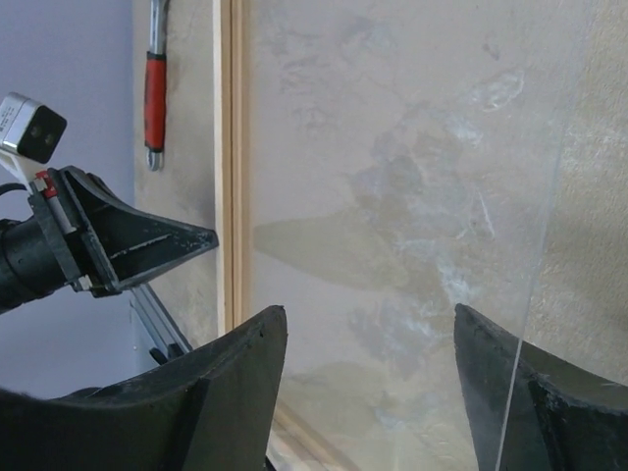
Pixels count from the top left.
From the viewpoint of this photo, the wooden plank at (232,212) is 35.7 cm away.
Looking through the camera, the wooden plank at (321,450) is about 30.6 cm away.
